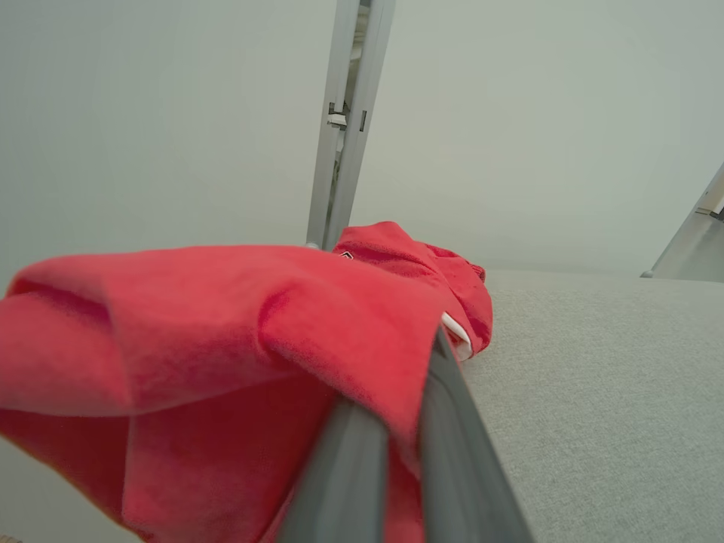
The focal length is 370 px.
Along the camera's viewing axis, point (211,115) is 56.8 cm out.
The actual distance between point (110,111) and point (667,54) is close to 96.1 cm.
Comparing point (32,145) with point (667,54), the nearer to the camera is point (32,145).
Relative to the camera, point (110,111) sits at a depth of 53.7 cm.
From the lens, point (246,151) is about 60.8 cm away.
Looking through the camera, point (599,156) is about 73.8 cm away.
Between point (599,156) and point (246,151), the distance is 70.4 cm.
